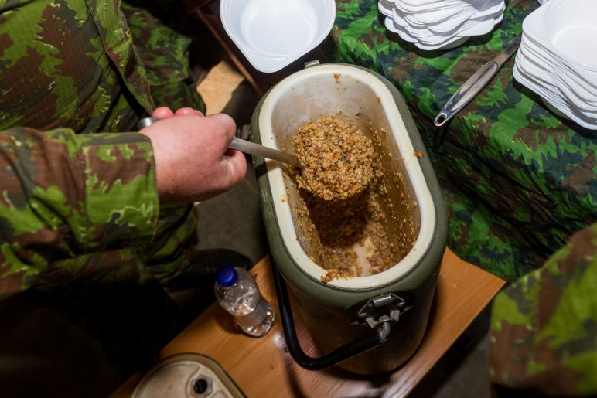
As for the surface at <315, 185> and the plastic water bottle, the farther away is the plastic water bottle.
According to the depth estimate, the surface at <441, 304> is 33 in from the camera.
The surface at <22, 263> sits 21 in from the camera.
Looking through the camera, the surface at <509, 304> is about 19 in away.
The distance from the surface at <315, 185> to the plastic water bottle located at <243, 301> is 9 in.
